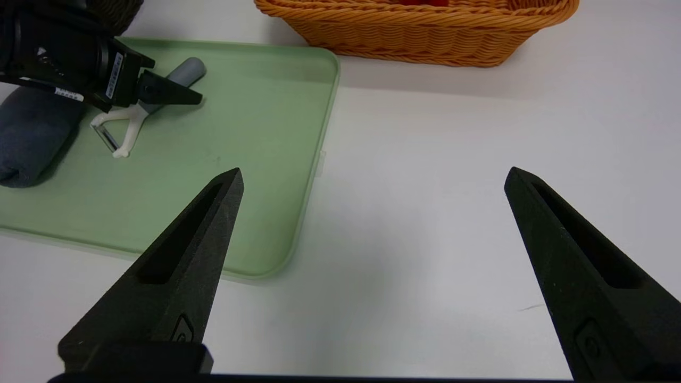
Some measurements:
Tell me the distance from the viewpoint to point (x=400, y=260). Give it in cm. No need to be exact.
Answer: About 30cm from the camera.
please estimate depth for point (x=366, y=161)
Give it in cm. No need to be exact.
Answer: 34cm.
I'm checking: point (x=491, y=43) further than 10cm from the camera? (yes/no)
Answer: yes
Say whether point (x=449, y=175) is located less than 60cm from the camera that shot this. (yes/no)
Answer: yes
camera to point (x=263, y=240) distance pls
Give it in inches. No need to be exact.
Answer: Roughly 12in.
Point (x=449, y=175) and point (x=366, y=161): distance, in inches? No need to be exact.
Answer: Straight line: 3in.
